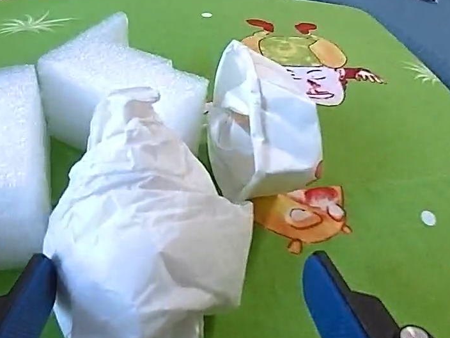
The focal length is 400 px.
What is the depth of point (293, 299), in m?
0.151
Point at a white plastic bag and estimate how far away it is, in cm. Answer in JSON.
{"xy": [264, 143], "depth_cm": 14.4}
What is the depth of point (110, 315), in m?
0.100
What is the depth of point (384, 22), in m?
0.813
